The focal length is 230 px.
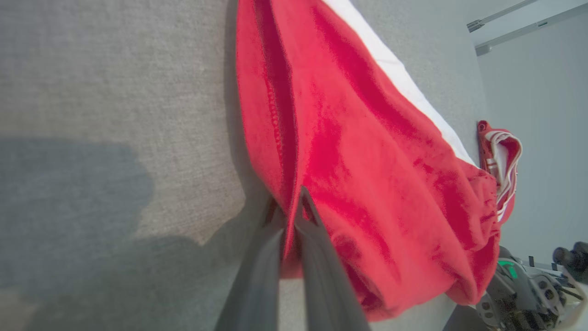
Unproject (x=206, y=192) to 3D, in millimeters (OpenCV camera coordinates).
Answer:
(-40, 8, 101)

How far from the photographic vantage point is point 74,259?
7.1 cm

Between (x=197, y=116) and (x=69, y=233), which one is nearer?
(x=69, y=233)

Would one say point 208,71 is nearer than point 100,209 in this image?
No

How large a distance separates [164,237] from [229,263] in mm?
32

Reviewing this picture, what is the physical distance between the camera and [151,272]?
0.280ft

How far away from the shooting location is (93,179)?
0.076m

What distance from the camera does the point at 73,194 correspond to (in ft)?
0.237

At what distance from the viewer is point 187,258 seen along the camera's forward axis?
0.308 ft

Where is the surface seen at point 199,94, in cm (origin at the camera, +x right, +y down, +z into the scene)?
(-4.5, -3.7, 10.3)

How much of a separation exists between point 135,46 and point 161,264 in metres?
0.089

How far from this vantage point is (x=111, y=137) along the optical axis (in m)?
0.081

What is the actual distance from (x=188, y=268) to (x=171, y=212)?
0.083ft

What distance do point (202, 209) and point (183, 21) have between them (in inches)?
3.44

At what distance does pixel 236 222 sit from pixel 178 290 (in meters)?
0.037

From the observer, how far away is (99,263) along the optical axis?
0.247ft

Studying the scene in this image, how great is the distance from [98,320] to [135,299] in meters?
0.012

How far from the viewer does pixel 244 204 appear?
11.3 centimetres

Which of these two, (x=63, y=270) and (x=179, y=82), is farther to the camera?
(x=179, y=82)

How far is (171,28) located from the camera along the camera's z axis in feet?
0.319

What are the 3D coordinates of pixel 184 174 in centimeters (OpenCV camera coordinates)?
(-4.8, -0.1, 9.6)
